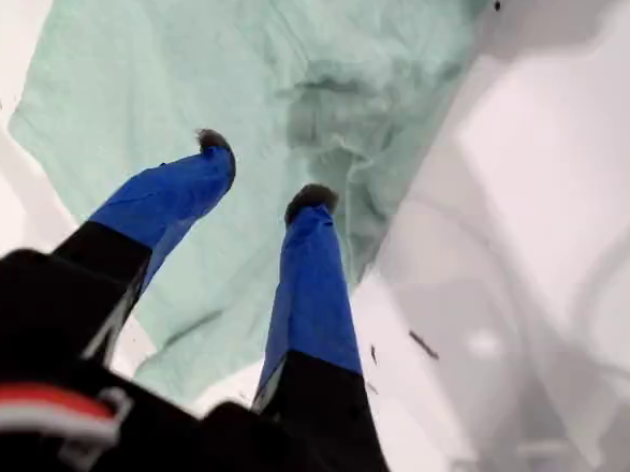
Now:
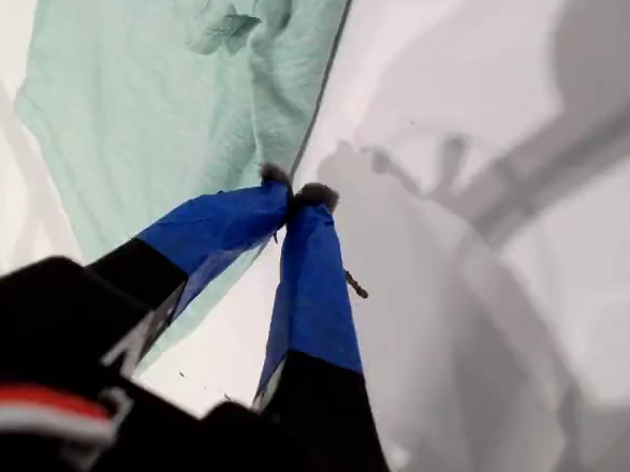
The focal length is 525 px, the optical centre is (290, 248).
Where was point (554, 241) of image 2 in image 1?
[609, 330]
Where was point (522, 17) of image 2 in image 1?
[594, 169]
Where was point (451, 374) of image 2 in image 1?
[518, 415]
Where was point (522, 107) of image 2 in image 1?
[590, 233]
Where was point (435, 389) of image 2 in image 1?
[504, 425]
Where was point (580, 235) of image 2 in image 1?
out of view
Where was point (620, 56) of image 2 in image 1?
out of view
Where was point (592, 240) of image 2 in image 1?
out of view
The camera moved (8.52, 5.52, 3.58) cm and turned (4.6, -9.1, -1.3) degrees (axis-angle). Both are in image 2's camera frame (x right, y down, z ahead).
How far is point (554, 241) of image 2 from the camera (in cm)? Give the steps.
Same point in image 1: (609, 330)
Lens distortion: small
Corrected for the turn = (609, 330) rotated by (-4.6, 9.1, 1.3) degrees = (741, 396)
Disparity in x = 741 - 554 = 187 px
Pixels from centre = 741 - 290 = 451 px
Depth = (focal length · move right - pixels from centre · move ahead) / disparity = (525 · 8.52 - 451 · 3.58) / 187 = (4473 - 1614.58) / 187 = 2858.42 / 187 = 15.3 cm
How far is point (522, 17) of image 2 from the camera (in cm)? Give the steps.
Same point in image 1: (594, 169)
Lens distortion: small
Corrected for the turn = (594, 169) rotated by (-4.6, 9.1, 1.3) degrees = (716, 214)
Disparity in y = 214 - 17 = 197 px
Pixels from centre = 214 - 248 = -34 px
Depth = (focal length · move down - pixels from centre · move ahead) / disparity = (525 · 5.52 - (-34) · 3.58) / 197 = (2898 - (-121.72)) / 197 = 3019.72 / 197 = 15.3 cm
